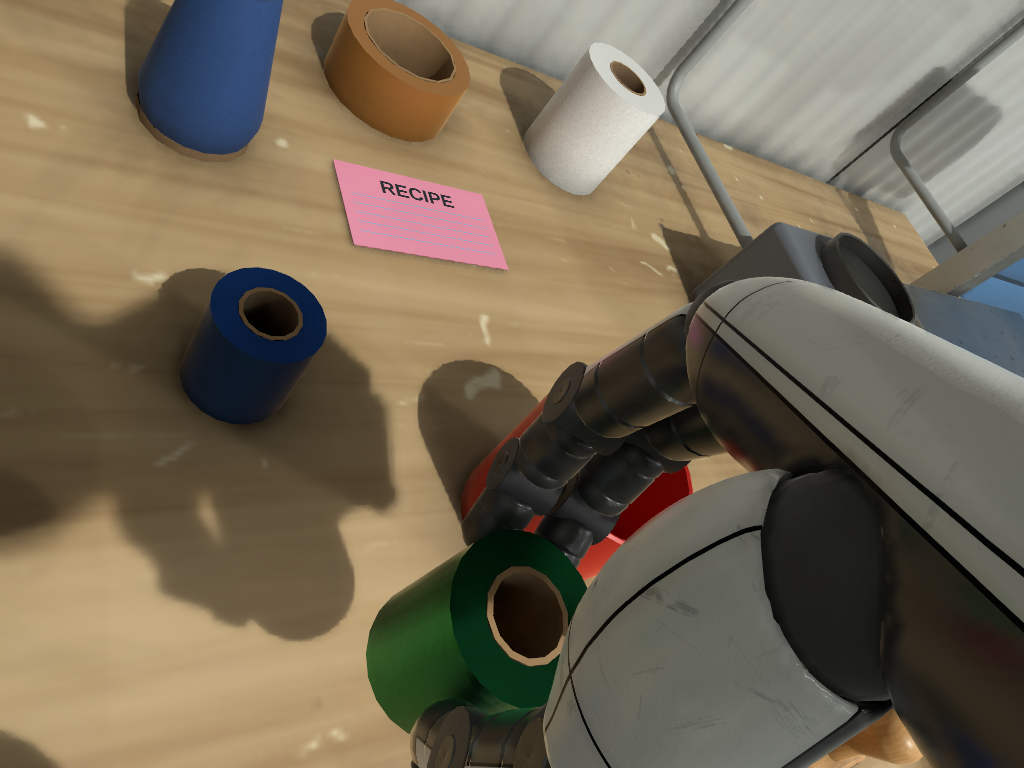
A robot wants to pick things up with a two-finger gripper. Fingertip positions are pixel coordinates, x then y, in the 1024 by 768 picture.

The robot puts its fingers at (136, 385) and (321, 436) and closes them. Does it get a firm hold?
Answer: No

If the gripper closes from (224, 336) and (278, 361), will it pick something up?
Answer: No

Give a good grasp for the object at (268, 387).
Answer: [[176, 311], [321, 383]]

